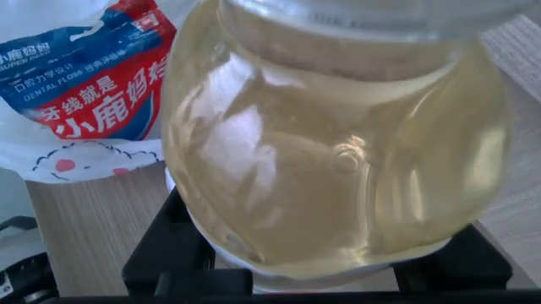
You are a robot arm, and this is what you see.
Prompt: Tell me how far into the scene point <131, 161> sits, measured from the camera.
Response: The depth is 274 millimetres.

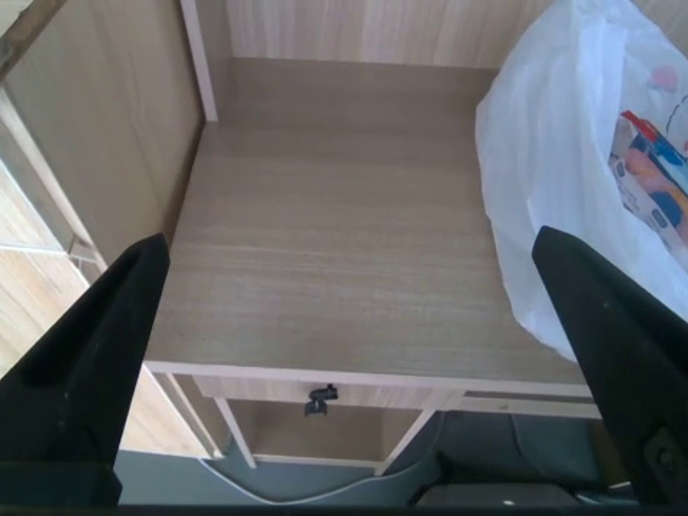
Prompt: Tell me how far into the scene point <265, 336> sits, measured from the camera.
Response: The depth is 432 millimetres.

